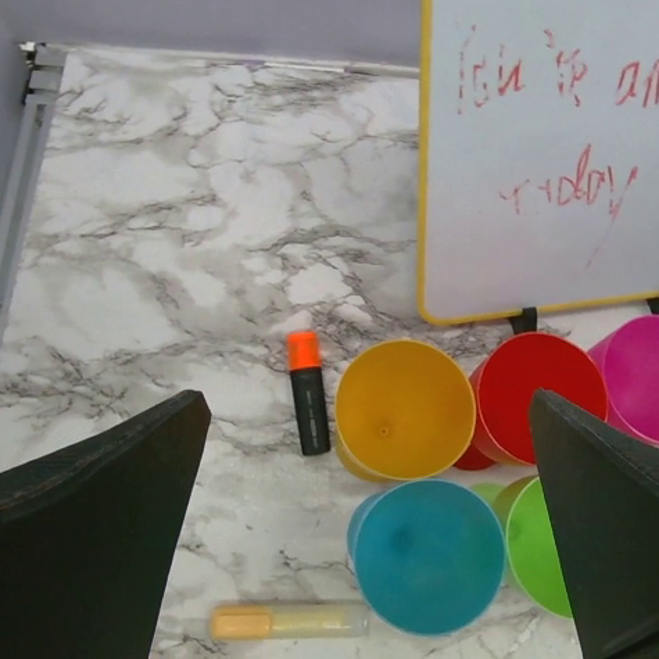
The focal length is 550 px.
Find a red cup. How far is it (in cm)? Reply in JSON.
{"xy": [532, 361], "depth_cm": 36.2}
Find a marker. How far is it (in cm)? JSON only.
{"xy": [310, 398], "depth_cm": 46.2}
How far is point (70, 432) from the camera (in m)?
0.445
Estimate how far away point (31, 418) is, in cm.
44.4
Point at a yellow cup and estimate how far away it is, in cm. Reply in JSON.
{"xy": [405, 401], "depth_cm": 39.5}
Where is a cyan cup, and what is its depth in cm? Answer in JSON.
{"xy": [426, 547], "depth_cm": 38.1}
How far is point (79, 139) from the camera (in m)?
0.524
